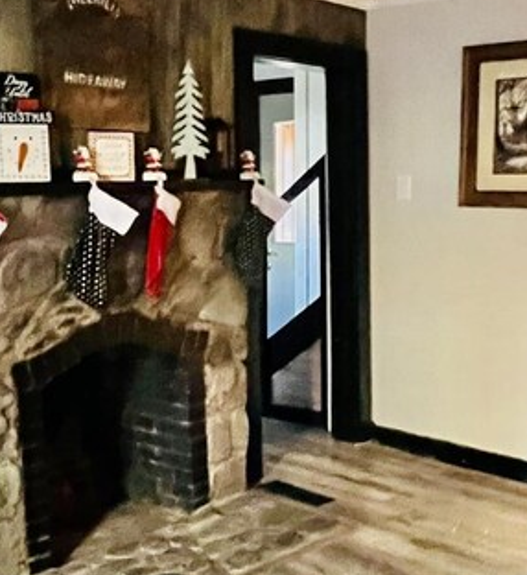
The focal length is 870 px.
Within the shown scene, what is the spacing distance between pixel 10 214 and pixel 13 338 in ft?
1.36

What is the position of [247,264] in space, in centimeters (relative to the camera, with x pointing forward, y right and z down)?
(360, -7, -10)

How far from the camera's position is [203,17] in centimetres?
342

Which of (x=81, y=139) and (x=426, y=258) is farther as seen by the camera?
(x=426, y=258)

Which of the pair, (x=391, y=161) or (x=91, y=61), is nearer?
(x=91, y=61)

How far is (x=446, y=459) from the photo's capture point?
14.1 ft

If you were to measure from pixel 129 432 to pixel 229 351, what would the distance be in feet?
1.88

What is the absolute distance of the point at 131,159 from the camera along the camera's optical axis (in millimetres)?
3107

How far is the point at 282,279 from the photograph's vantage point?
17.0 feet

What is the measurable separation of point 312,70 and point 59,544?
275 centimetres

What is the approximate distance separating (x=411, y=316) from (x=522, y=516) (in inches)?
43.8

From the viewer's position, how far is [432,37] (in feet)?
13.4

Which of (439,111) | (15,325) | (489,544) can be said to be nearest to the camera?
(15,325)

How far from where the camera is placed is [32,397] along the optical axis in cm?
295

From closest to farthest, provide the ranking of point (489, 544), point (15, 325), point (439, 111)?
point (15, 325) → point (489, 544) → point (439, 111)

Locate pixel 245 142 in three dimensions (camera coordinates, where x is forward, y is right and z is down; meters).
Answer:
(3.71, -0.08, -0.63)

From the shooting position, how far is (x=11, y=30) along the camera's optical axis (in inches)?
108

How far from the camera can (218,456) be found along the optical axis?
12.0 feet

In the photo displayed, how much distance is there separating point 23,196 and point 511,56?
232 cm

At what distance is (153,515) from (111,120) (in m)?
1.61

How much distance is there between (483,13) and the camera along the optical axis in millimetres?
3916

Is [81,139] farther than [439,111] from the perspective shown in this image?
No

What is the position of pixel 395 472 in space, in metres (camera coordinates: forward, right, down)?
(4.14, 0.61, 0.84)
